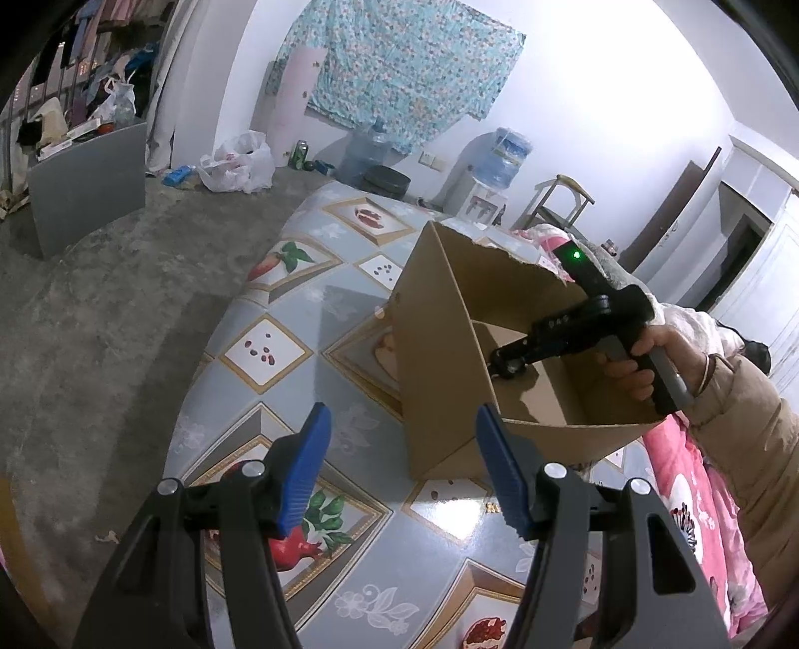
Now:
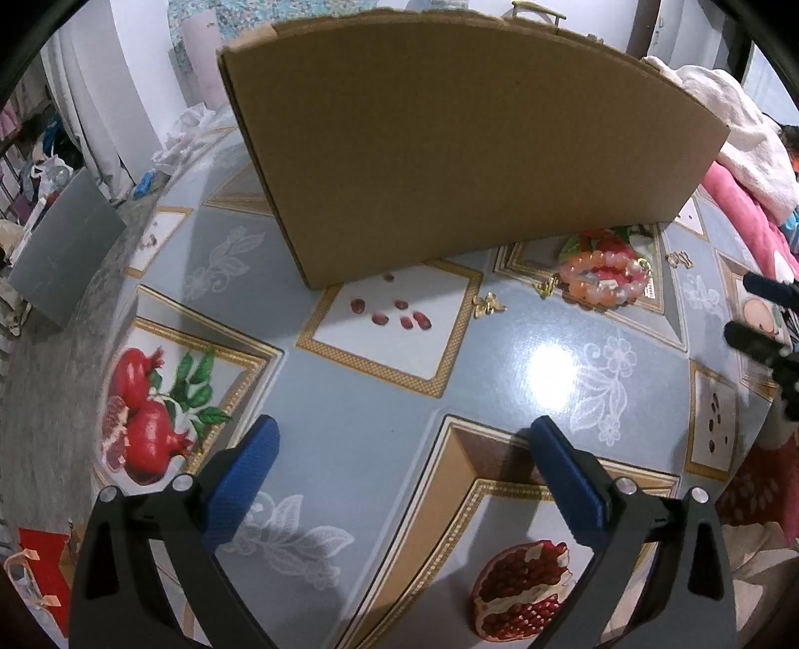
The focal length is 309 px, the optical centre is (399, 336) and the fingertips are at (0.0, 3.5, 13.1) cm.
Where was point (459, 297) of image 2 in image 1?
[481, 500]
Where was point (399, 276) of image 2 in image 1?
[455, 483]
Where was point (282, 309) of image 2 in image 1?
[392, 484]
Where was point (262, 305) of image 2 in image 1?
[379, 477]
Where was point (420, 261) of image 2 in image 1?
[467, 477]
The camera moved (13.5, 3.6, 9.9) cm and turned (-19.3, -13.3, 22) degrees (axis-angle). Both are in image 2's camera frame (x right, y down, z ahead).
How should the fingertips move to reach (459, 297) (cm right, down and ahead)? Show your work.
Same point in image 1: (481, 500)
Lens distortion: too large to triangulate
Depth ≈ 14.2 cm
Right of the camera = (x - centre x) × depth / focal length = (459 - 399) × 14.2 / 309 = 2.8 cm
Down from the camera = (y - centre y) × depth / focal length = (297 - 336) × 14.2 / 309 = -1.8 cm
From the fingertips = (right, down, depth) - fingertips = (2.8, -1.8, 14.2) - (0.0, 3.5, 13.1) = (2.8, -5.3, 1.1) cm
If I closed now, would that point be between the fingertips? no
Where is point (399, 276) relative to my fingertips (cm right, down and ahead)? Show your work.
Same point in image 1: (455, 483)
Lens distortion: too large to triangulate
Depth ≈ 14.7 cm
Right of the camera = (x - centre x) × depth / focal length = (399 - 399) × 14.7 / 309 = 0.0 cm
Down from the camera = (y - centre y) × depth / focal length = (276 - 336) × 14.7 / 309 = -2.9 cm
From the fingertips = (right, down, depth) - fingertips = (0.0, -2.9, 14.7) - (0.0, 3.5, 13.1) = (0.0, -6.4, 1.6) cm
If I closed now, would that point be between the fingertips? no
